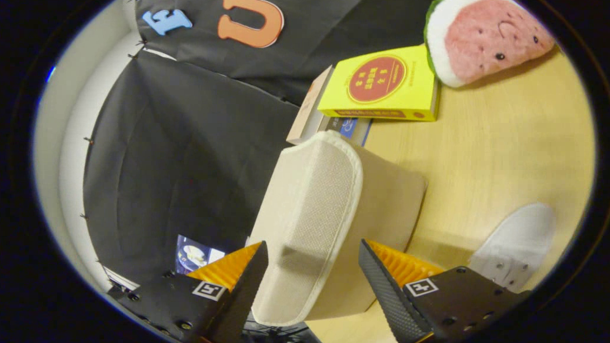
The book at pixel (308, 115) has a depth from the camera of 48.1 cm.
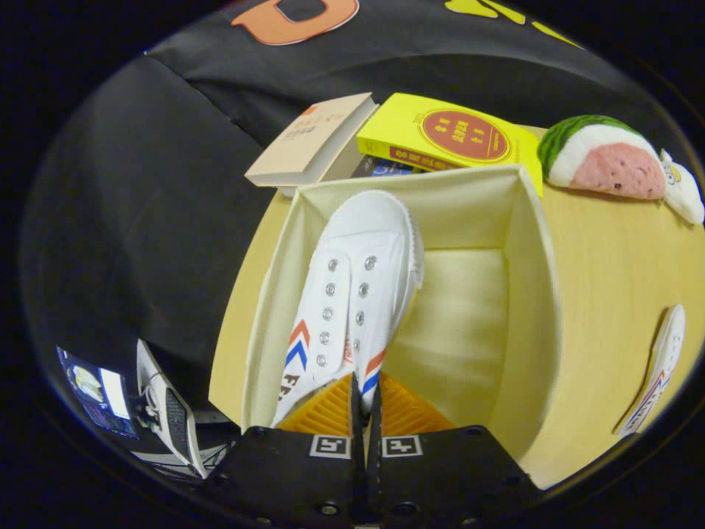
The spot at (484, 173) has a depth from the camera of 13.4 cm.
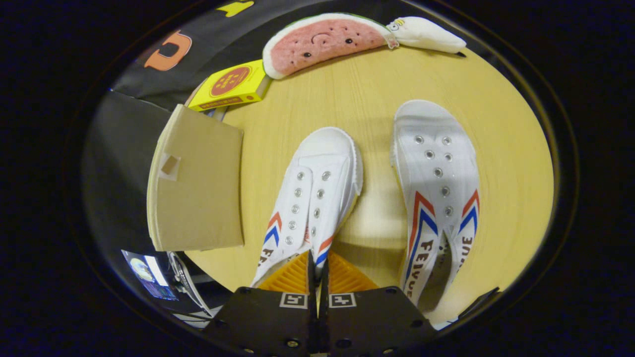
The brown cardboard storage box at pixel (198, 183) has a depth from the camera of 18.0 cm.
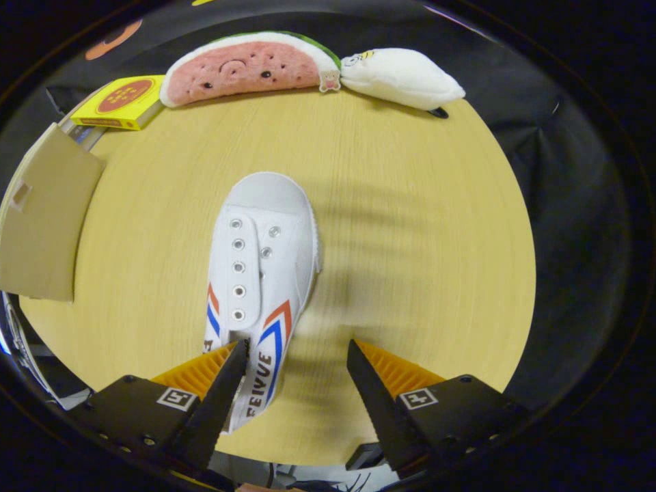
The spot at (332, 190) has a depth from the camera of 22.0 cm.
